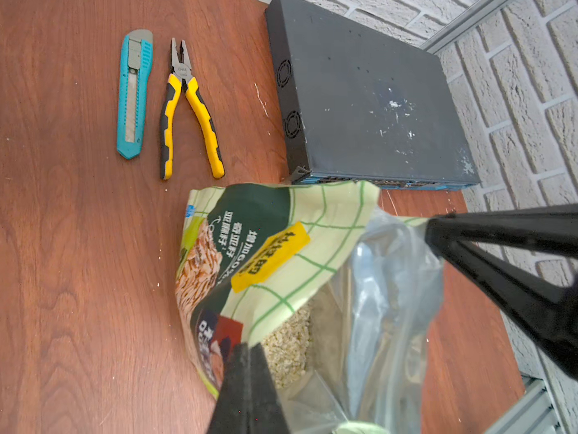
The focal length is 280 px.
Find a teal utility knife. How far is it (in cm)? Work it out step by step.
Position in the image: (138, 41)
Opposite edges: (130, 158), (138, 29)
Size in pixels = sqrt((138 - 130)**2 + (158 - 29)**2) = 129 px
Real size ~ 15.5 cm
Depth = focal length * real size / size in pixels = 280 * 15.5 / 129 = 33.6 cm
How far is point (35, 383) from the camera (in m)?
0.225
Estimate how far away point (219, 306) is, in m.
0.122
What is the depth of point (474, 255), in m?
0.152
